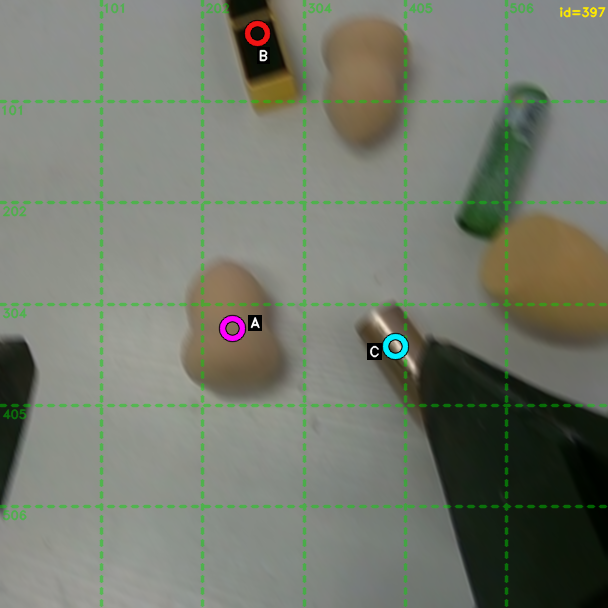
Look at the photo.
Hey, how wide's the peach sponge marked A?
Approx. 3.4 centimeters.
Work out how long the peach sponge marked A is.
Approx. 5.3 centimeters.
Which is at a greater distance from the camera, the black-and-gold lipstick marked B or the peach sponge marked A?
The black-and-gold lipstick.
